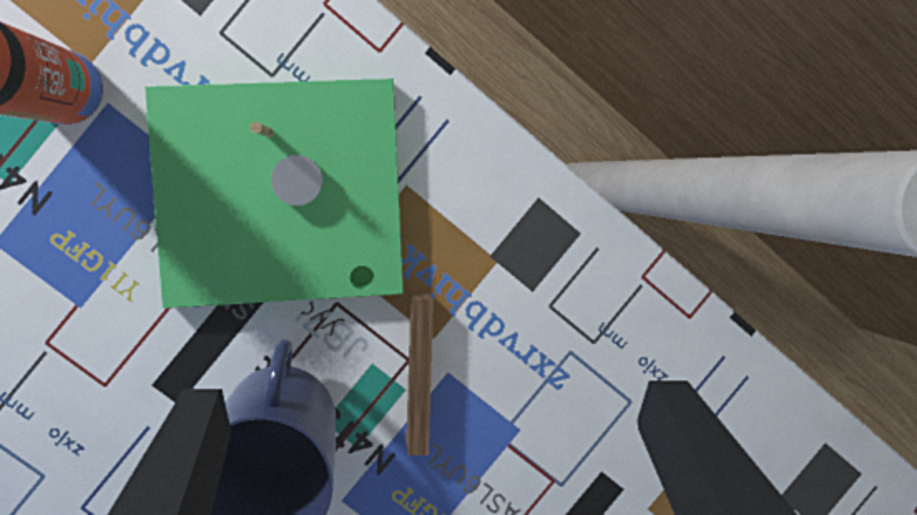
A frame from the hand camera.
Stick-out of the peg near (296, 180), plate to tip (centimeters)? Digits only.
1.3

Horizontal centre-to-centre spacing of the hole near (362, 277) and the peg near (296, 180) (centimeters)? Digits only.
8.6

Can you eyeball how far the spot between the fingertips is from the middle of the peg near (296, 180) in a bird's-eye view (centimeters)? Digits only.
7.8

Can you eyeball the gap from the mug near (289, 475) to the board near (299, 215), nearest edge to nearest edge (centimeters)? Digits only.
2.9

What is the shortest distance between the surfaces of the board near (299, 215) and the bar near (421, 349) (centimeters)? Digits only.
0.8

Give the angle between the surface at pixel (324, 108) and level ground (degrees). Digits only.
0

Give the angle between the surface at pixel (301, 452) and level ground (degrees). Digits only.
0

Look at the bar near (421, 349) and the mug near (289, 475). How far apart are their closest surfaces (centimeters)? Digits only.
5.5

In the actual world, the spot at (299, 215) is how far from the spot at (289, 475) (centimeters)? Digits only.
20.3

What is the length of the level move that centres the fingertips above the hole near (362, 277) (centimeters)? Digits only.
3.0

